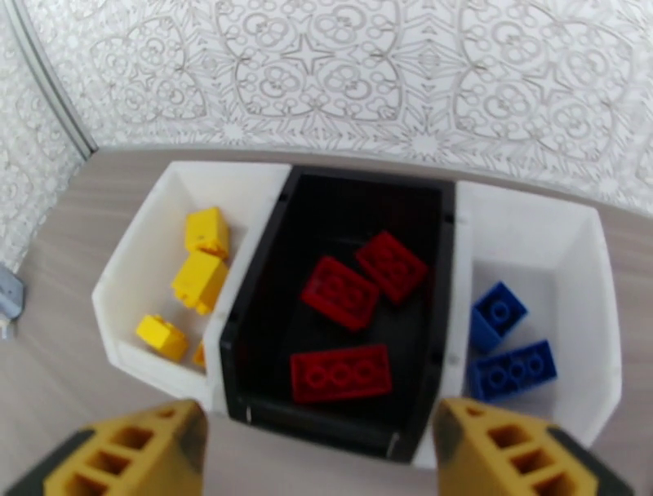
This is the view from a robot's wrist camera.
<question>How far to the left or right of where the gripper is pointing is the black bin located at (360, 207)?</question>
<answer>0.026 m right</answer>
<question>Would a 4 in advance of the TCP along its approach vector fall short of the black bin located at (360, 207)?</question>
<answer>Yes</answer>
